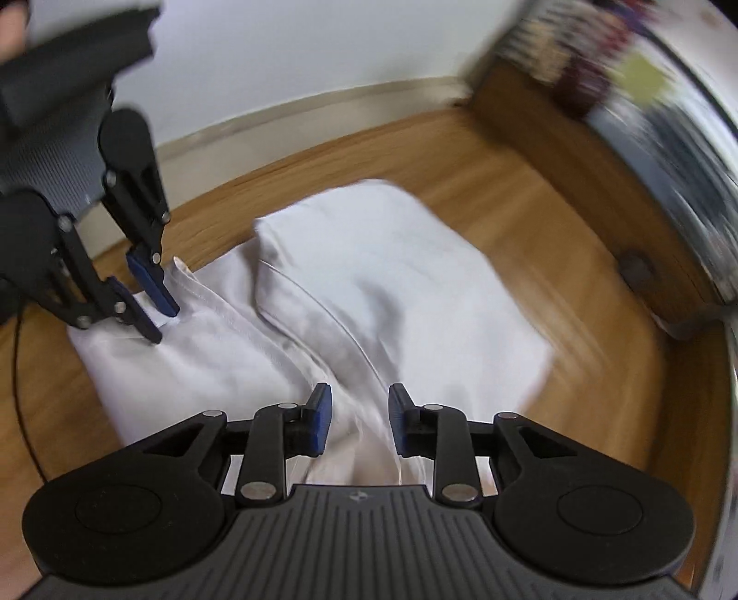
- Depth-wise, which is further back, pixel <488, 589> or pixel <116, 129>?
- pixel <116, 129>
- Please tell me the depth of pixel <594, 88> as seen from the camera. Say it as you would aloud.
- thirty centimetres
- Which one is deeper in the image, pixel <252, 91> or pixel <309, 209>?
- pixel <252, 91>
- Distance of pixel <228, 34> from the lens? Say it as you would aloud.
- eighty-five centimetres
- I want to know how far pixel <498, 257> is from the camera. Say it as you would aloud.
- thirty-six centimetres
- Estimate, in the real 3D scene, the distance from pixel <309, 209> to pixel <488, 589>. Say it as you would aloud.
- twenty-six centimetres
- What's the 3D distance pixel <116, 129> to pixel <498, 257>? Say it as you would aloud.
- thirty-seven centimetres
